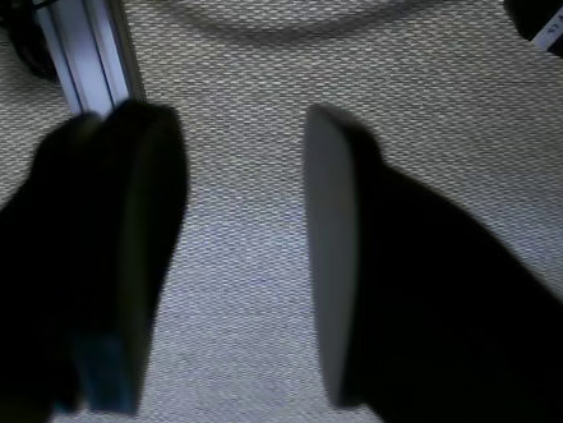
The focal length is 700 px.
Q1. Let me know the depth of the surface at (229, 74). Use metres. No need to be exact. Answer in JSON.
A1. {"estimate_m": 0.68}

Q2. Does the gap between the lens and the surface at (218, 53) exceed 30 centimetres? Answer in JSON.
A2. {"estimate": true}

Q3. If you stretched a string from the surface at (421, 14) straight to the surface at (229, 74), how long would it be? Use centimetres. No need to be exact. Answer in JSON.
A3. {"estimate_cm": 19}

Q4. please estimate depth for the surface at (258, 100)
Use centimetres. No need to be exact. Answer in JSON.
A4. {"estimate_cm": 70}

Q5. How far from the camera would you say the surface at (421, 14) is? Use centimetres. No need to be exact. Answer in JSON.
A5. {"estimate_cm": 66}

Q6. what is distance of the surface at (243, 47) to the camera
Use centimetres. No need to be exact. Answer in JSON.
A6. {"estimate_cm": 66}

